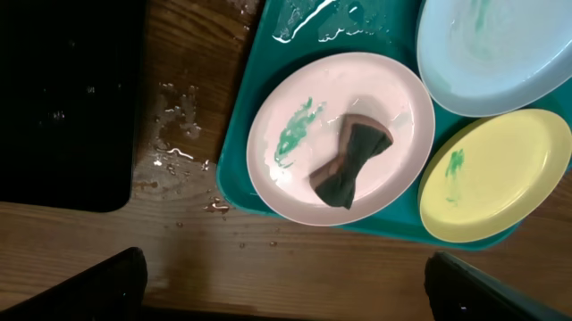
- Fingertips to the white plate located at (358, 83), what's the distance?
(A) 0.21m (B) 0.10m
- (A) 0.21m
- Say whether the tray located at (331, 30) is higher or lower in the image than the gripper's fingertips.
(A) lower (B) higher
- (B) higher
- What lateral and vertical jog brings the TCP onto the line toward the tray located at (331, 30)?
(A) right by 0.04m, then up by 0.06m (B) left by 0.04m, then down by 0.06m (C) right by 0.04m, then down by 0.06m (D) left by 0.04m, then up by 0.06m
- (A) right by 0.04m, then up by 0.06m
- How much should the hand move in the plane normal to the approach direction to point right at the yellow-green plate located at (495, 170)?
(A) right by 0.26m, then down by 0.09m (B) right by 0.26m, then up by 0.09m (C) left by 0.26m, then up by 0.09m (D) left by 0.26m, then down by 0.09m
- (A) right by 0.26m, then down by 0.09m
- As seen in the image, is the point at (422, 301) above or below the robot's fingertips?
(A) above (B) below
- (B) below
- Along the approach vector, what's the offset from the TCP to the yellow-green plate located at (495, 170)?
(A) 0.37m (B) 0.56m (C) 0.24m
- (C) 0.24m
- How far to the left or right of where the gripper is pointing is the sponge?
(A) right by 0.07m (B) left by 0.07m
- (A) right by 0.07m
